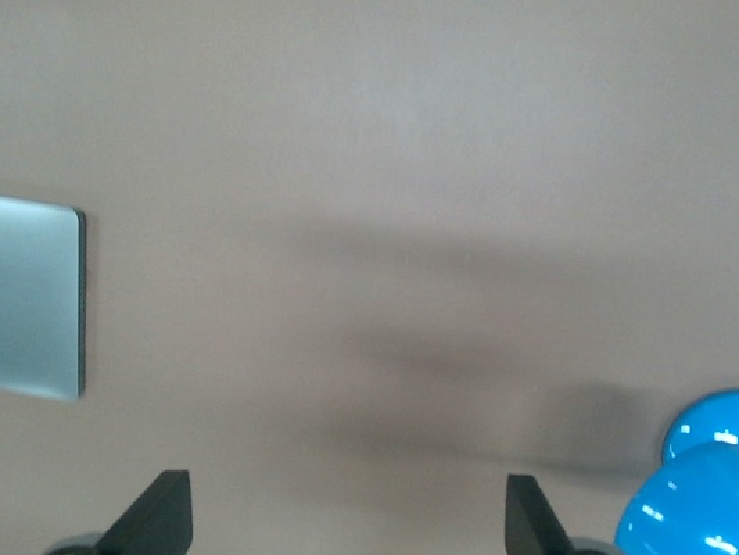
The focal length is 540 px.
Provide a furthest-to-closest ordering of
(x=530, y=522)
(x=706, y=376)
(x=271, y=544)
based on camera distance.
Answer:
(x=271, y=544)
(x=706, y=376)
(x=530, y=522)

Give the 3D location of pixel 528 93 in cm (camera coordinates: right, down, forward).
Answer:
(14.6, -16.8, 48.8)

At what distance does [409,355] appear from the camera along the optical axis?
55.1 centimetres

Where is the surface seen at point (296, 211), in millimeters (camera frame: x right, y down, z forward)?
(-72, -65, 534)

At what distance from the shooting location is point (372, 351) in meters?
0.554

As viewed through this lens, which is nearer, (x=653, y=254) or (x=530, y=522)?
(x=530, y=522)

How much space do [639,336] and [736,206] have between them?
0.491 ft

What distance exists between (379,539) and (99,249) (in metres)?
0.438

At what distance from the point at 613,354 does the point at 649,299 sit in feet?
0.213

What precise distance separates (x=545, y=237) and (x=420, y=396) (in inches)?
8.07

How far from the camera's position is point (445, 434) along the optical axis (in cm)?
56.4

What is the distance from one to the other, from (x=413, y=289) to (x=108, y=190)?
1.063 feet

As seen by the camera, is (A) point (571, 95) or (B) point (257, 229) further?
(B) point (257, 229)

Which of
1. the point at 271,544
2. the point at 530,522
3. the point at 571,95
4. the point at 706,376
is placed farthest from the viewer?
the point at 271,544

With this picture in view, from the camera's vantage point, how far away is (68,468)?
0.625 meters

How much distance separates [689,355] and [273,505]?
0.472 metres

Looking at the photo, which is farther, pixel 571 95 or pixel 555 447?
pixel 555 447

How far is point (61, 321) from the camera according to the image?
580mm

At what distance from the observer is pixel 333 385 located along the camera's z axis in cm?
56.7

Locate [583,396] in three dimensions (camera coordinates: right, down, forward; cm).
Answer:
(21.9, 12.2, 53.9)

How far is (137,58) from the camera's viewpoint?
52.3 centimetres

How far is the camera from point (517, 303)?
0.527 metres

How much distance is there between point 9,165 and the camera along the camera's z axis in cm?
55.9
